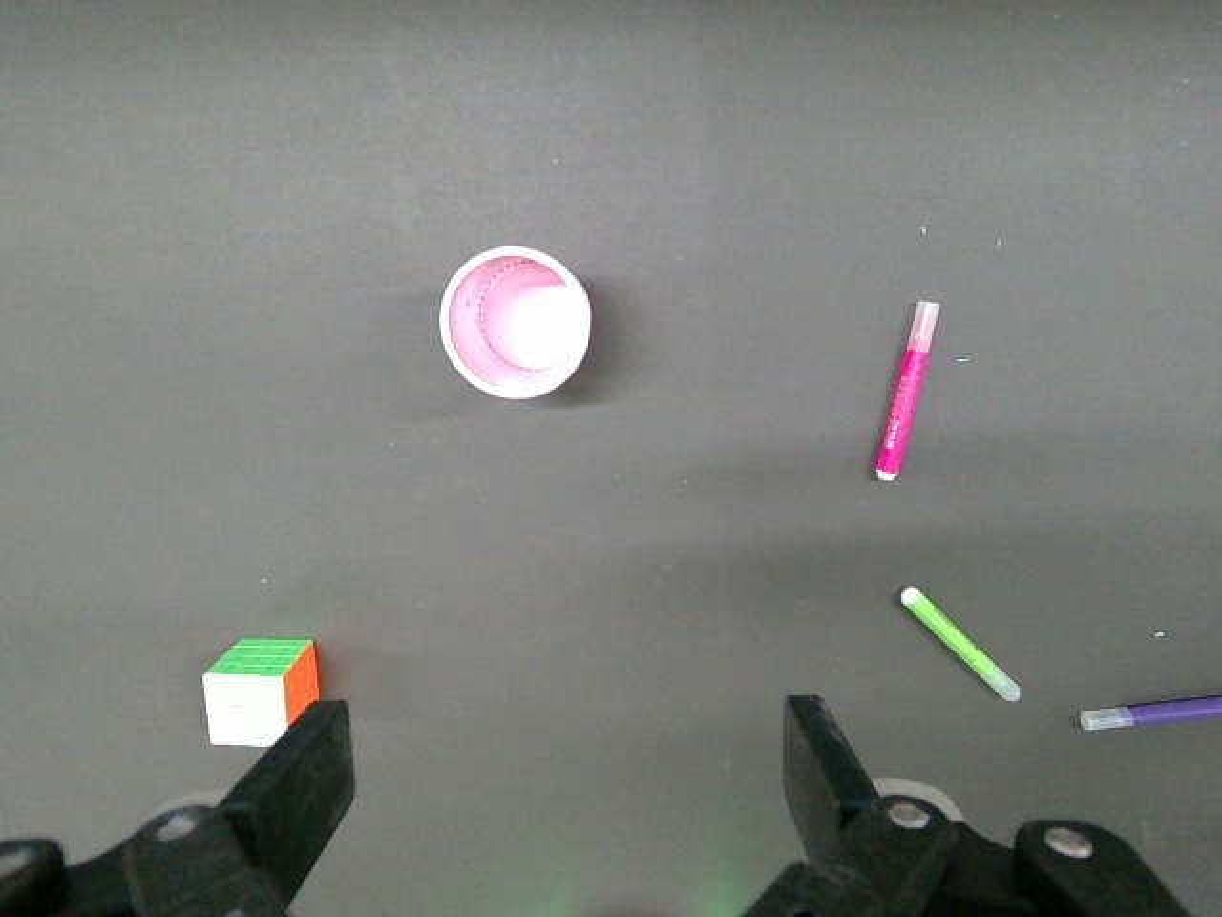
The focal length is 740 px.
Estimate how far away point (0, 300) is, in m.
0.540
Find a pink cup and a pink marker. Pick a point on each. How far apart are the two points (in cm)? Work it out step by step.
Pink cup: pixel (516, 306), depth: about 53.3 cm
Pink marker: pixel (909, 383), depth: about 53.8 cm
Gap in the image plane: about 29.1 cm
Depth gap = 53.8 - 53.3 = 0.5 cm
Distance = sqrt(gap in the image plane^2 + depth gap^2) = sqrt(29.1^2 + 0.5^2) = 29.1 cm
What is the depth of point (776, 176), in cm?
51.3
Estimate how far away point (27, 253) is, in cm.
53.1
